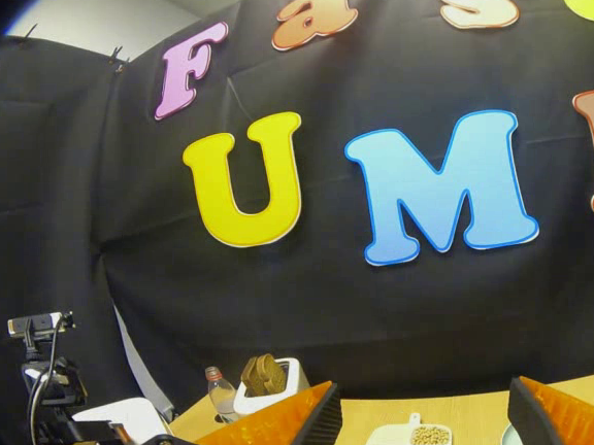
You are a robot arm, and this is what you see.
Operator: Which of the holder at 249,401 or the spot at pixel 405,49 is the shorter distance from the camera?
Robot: The holder at 249,401.
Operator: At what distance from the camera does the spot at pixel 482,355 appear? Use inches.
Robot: 21.8 inches.
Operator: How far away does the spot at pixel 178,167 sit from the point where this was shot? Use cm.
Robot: I'd estimate 85.7 centimetres.
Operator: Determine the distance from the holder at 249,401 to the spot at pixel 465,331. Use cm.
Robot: Just about 44.9 centimetres.
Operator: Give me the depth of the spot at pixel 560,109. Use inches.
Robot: About 18.9 inches from the camera.
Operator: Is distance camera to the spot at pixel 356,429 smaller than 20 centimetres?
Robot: No.
